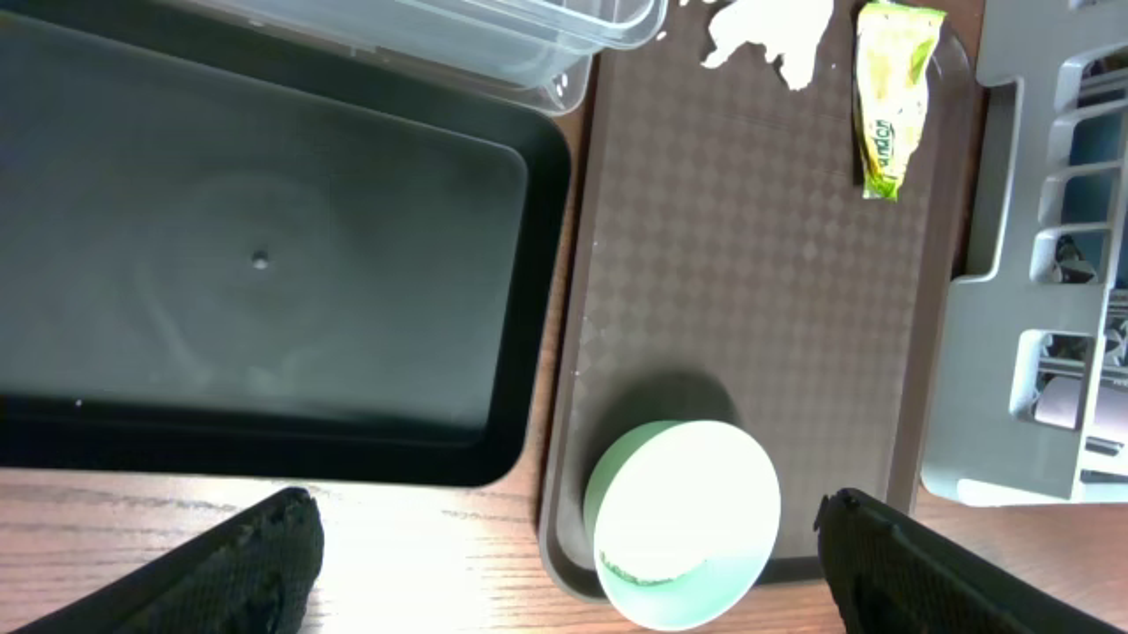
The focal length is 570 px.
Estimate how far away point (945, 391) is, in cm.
43.4
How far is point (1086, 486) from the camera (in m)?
0.432
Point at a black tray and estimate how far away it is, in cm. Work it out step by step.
Pixel: (284, 210)
Opposite edges: (268, 475), (286, 44)
Apparent span = √((286 − 268)² + (475 − 44)²) = 431 px
Physical span ≈ 19.3 cm
Distance = focal length × physical span / apparent span = 570 × 19.3 / 431 = 25.5 cm
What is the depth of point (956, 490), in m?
0.430
